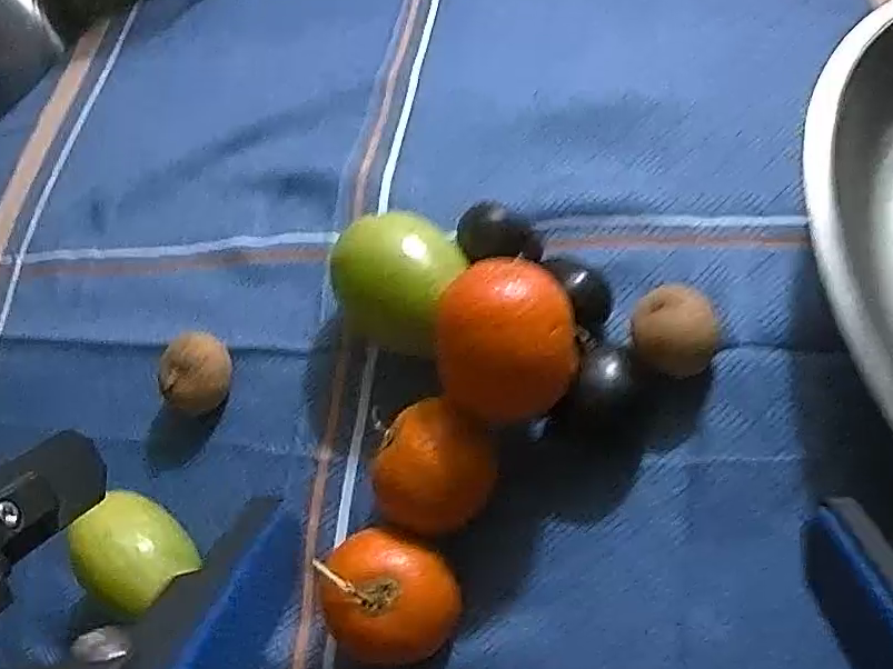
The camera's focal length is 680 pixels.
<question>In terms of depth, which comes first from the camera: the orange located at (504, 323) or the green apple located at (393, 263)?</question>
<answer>The orange</answer>
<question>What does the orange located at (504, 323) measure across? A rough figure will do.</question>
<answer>3cm</answer>
